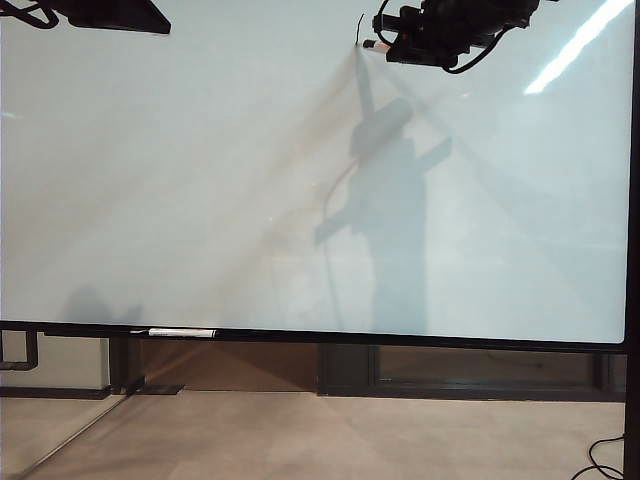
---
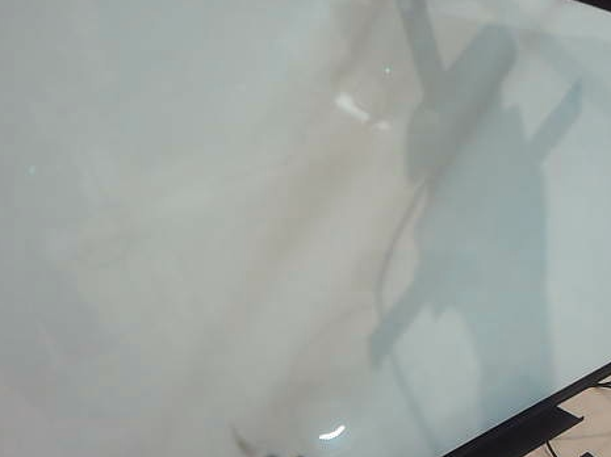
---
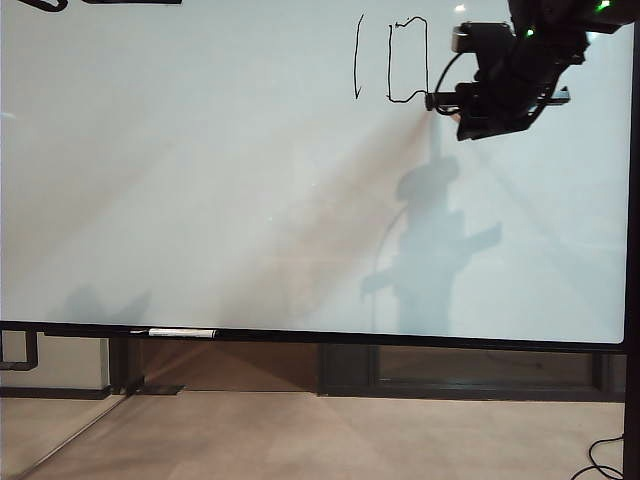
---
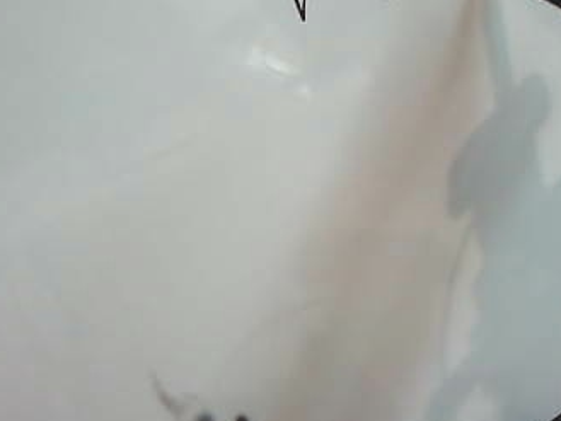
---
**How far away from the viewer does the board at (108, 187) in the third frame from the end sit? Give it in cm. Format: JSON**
{"value_cm": 32.9}

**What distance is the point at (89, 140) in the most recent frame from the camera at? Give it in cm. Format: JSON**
{"value_cm": 35.5}

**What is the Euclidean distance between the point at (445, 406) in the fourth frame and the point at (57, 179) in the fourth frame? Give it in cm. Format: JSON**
{"value_cm": 31.1}

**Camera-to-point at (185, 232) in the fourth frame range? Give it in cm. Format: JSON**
{"value_cm": 39.5}

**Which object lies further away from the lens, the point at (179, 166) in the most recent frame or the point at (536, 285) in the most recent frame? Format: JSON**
{"value": "point at (536, 285) in the most recent frame"}

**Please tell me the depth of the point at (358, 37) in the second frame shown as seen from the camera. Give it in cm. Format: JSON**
{"value_cm": 35.0}

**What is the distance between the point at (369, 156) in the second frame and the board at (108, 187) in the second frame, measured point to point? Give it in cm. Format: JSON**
{"value_cm": 15.9}

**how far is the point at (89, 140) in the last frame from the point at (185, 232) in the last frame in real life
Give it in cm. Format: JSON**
{"value_cm": 7.1}

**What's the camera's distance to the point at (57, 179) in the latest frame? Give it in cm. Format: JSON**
{"value_cm": 35.5}

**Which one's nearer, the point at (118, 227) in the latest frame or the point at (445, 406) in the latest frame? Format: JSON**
{"value": "point at (118, 227) in the latest frame"}

